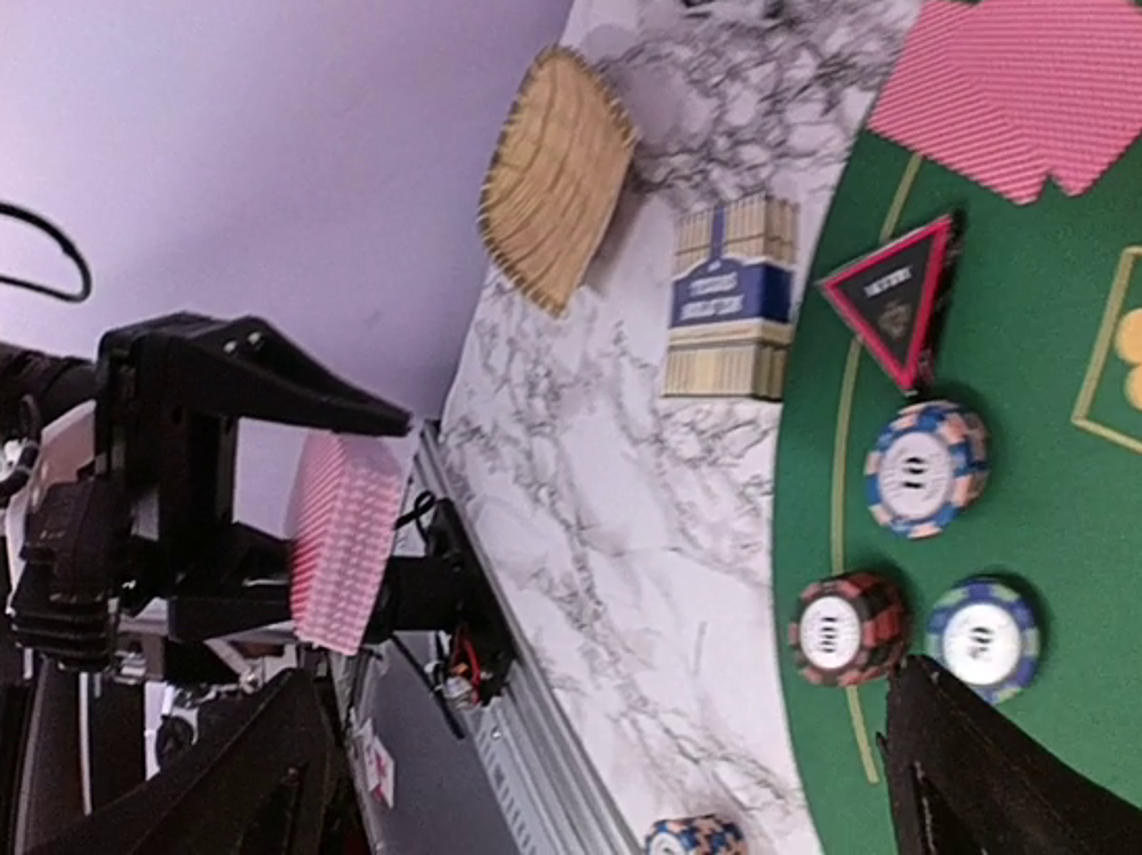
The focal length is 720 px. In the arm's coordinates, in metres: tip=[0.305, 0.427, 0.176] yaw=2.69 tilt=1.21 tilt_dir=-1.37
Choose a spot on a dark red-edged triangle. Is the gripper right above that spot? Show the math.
Dark red-edged triangle: at (883, 294)
Where the gripper would land: (1065, 626)
Gap right in the picture ~ -0.044 m
Gap up in the picture ~ 0.122 m
Picture right, in the arm's axes = (cos(yaw), sin(yaw)) = (cos(2.69), sin(2.69)) = (-0.900, 0.436)
Picture up, in the arm's axes = (-sin(yaw), cos(yaw)) = (-0.436, -0.900)
Move = gap right * picture right + gap up * picture up = -0.044 * (-0.900, 0.436) + 0.122 * (-0.436, -0.900) = (-0.014, -0.129) m
New position = tip + move = (0.305, 0.427) + (-0.014, -0.129) = (0.291, 0.298) m
Distance to move = sqrt((-0.014)**2 + (-0.129)**2) = 0.130 m
Lined up (within 0.02 m)? 0.130 >= 0.02, so no
